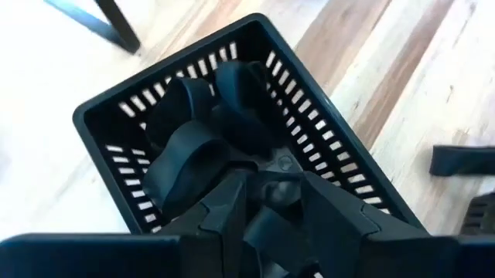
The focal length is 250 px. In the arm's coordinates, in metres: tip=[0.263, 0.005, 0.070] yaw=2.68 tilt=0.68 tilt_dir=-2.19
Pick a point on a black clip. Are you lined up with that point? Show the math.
Black clip: pixel (271, 226)
Going straight down, the gripper lands at: (260, 192)
Gap right in the image: about 0.003 m
Gap up in the image: about -0.017 m
Image right, in the arm's axes = (cos(yaw), sin(yaw)) = (cos(2.68), sin(2.68)) = (-0.895, 0.445)
Image up, in the arm's axes = (-sin(yaw), cos(yaw)) = (-0.445, -0.895)
Move = gap right * image right + gap up * image up = 0.003 * (-0.895, 0.445) + (-0.017) * (-0.445, -0.895) = (0.005, 0.017) m
Goal = tip + move = (0.263, 0.005) + (0.005, 0.017) = (0.268, 0.022) m
Length of the move = sqrt(0.005^2 + 0.017^2) = 0.018 m
Lined up (within 0.02 m)? 0.018 < 0.02, so yes
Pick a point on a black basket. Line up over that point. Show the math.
Black basket: pixel (116, 123)
Going straight down, the gripper lands at: (260, 192)
Gap right in the image: about -0.079 m
Gap up in the image: about 0.035 m
Image right, in the arm's axes = (cos(yaw), sin(yaw)) = (cos(2.68), sin(2.68)) = (-0.895, 0.445)
Image up, in the arm's axes = (-sin(yaw), cos(yaw)) = (-0.445, -0.895)
Move = gap right * image right + gap up * image up = -0.079 * (-0.895, 0.445) + 0.035 * (-0.445, -0.895) = (0.055, -0.066) m
Goal = tip + move = (0.263, 0.005) + (0.055, -0.066) = (0.318, -0.061) m
Length of the move = sqrt(0.055^2 + (-0.066)^2) = 0.086 m
Lined up before moving (within 0.02 m)? 0.086 >= 0.02, so no
